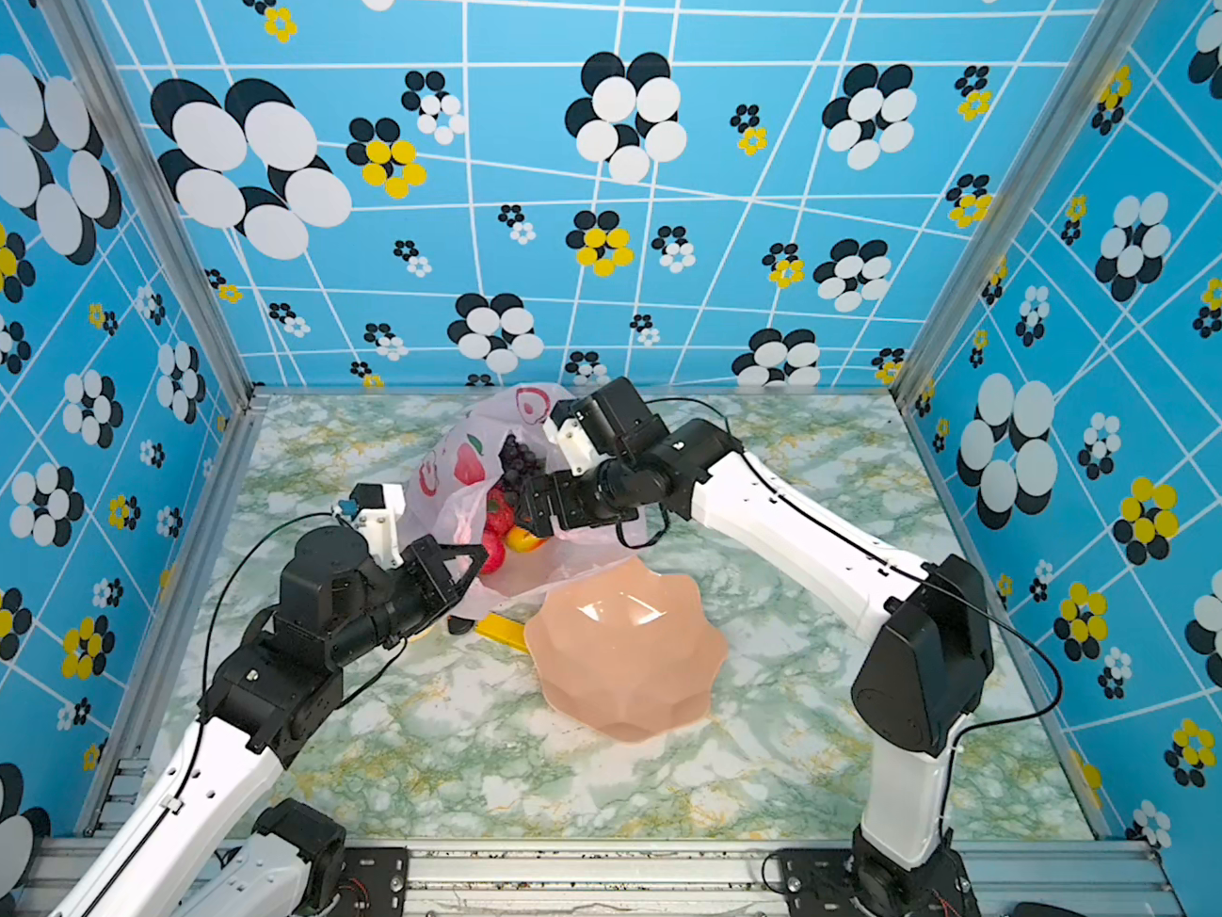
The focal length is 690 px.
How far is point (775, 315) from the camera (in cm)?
114.8
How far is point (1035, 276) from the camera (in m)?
0.953
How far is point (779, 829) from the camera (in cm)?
79.3
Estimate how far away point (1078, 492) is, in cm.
87.4
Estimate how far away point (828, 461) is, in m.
1.130
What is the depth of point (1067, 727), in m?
0.895
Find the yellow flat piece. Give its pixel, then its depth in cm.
(502, 630), 93.7 cm
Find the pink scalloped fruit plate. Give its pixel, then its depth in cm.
(632, 651), 92.7 cm
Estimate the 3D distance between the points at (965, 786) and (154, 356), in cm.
120.4
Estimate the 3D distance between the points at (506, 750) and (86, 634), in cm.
54.0
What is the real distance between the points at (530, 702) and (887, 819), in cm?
41.5
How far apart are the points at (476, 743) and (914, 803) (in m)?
0.478
